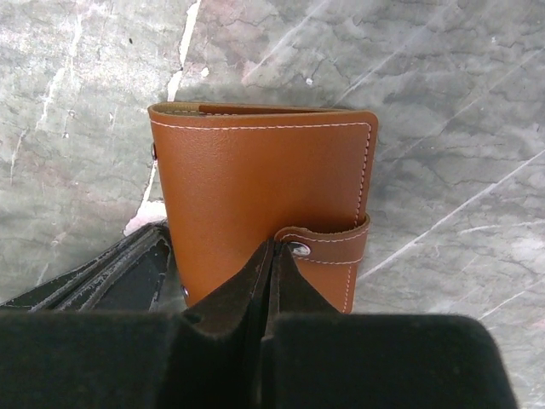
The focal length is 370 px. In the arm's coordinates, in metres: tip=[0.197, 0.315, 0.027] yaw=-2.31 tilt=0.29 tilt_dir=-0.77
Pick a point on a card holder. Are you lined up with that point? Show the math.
Card holder: pixel (264, 166)
Where the gripper would land: (274, 220)
Offset right in the image ≈ -0.002 m
Offset up in the image ≈ 0.036 m
Image right, in the arm's axes = (cos(yaw), sin(yaw)) = (cos(-2.31), sin(-2.31)) = (-0.674, -0.739)
Image up, in the arm's axes = (-sin(yaw), cos(yaw)) = (0.739, -0.674)
Move = offset right × image right + offset up × image up = -0.002 × (-0.674, -0.739) + 0.036 × (0.739, -0.674) = (0.028, -0.023) m
Target = tip + move = (0.197, 0.315) + (0.028, -0.023) = (0.225, 0.292) m
Distance to move = √(0.028² + (-0.023)²) = 0.036 m
Lined up (within 0.02 m)? 0.036 ≥ 0.02, so no
